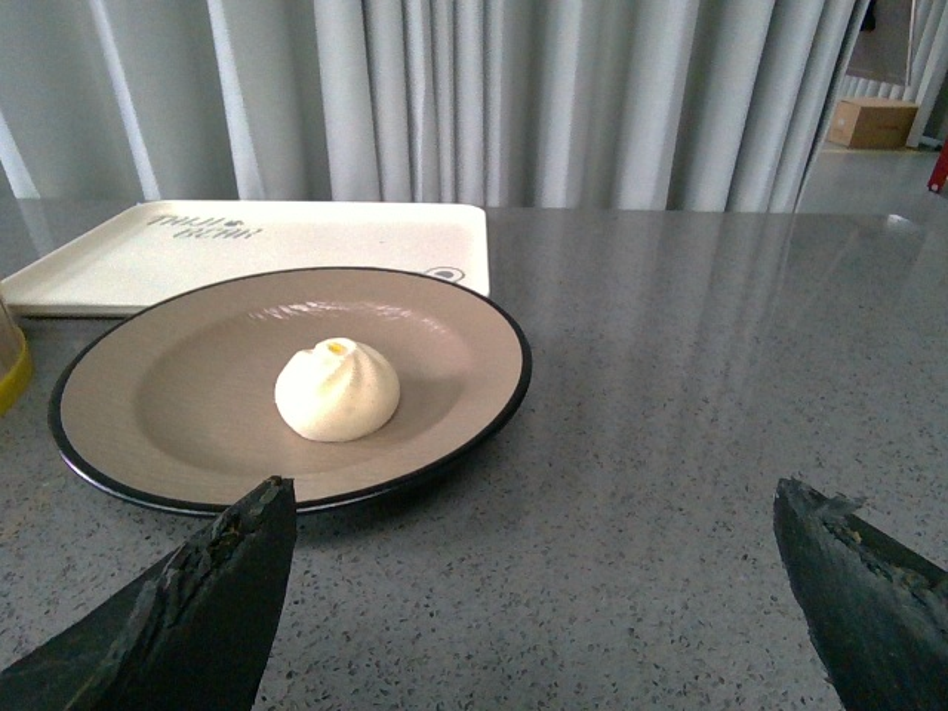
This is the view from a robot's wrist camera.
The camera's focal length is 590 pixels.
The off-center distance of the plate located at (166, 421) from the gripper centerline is 15.6 centimetres left.
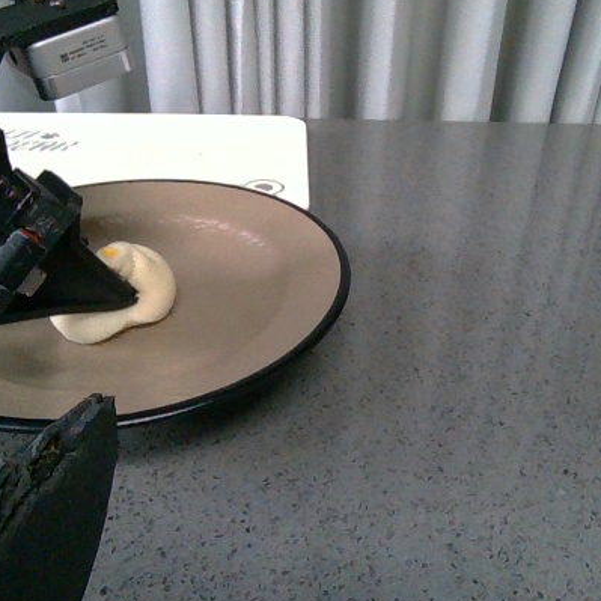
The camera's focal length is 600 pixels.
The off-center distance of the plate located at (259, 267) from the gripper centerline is 3.1 centimetres left.
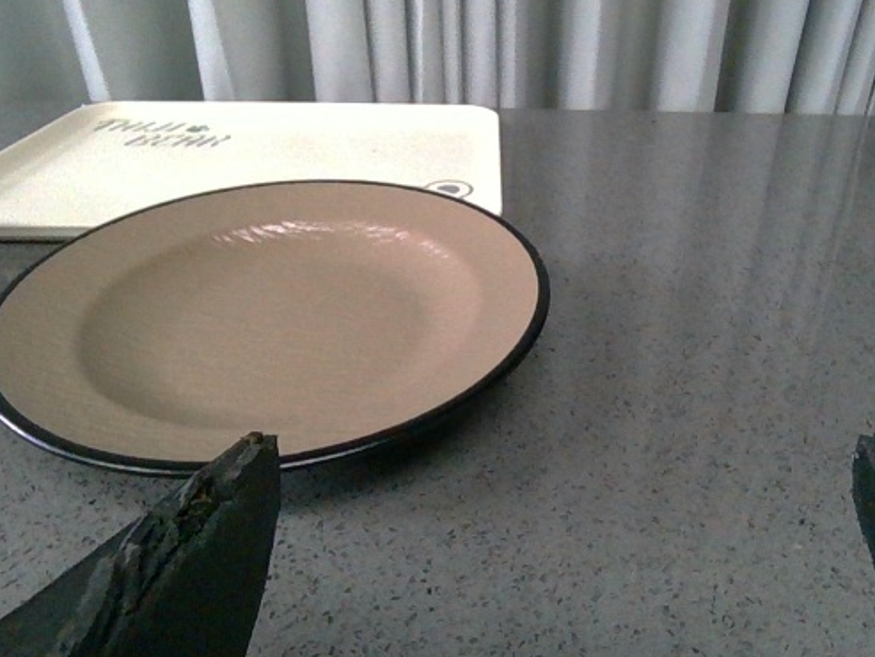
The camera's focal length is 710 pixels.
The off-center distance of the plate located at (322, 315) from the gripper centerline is 9.1 centimetres left.
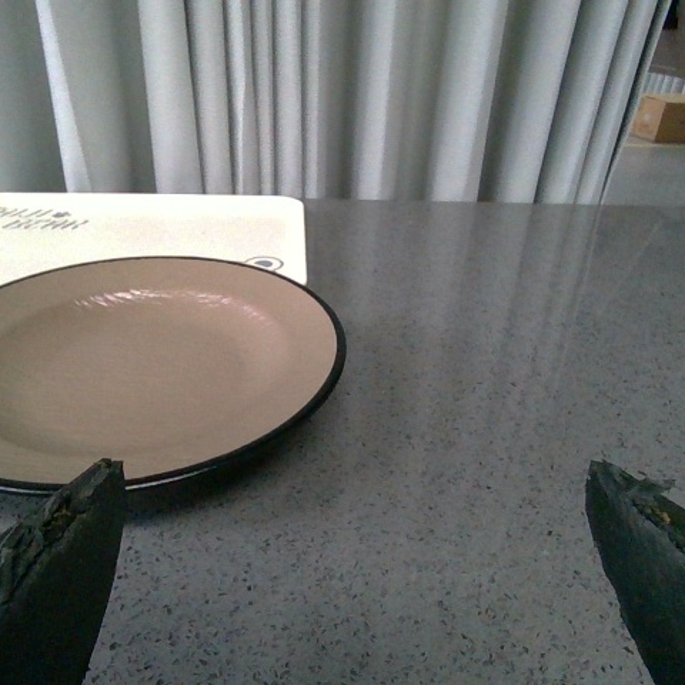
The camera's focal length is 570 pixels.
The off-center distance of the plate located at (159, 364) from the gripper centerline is 9.1 centimetres left.
